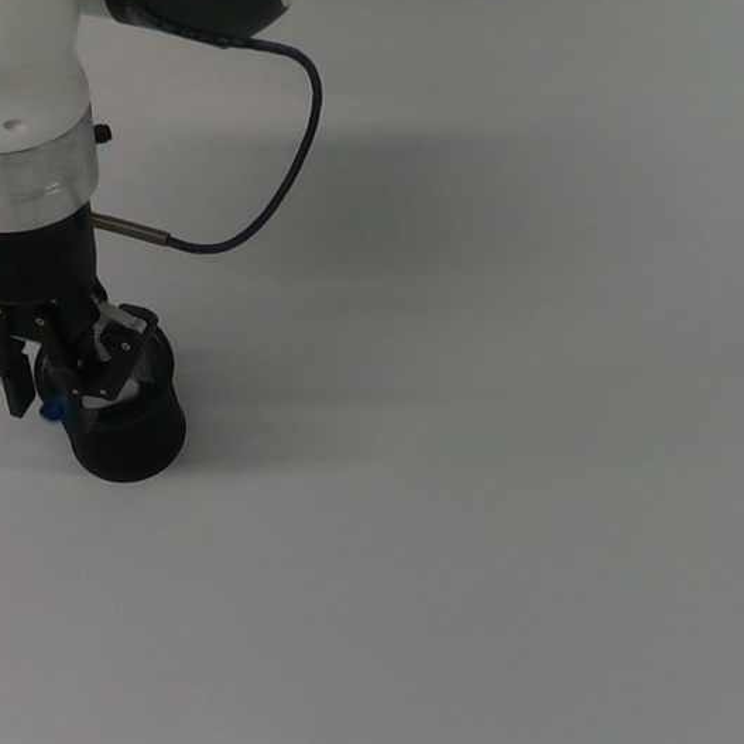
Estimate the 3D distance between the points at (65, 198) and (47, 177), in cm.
1.9
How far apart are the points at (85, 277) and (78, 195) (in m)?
0.061
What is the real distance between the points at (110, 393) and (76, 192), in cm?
14.2
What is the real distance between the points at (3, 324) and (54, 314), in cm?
3.1
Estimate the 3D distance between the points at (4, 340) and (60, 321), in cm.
4.1
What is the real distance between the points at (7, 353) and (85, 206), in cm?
12.2
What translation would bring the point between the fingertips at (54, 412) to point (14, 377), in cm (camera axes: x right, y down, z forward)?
-1.7, -2.0, -2.5
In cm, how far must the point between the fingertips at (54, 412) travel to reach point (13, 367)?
4.3
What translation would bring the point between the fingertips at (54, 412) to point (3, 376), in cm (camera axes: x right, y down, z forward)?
-2.1, -2.1, -3.2
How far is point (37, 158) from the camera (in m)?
0.580
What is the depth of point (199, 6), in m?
0.586
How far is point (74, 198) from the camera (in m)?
0.613
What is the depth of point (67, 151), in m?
0.590
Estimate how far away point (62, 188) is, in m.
0.602
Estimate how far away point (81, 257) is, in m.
0.654
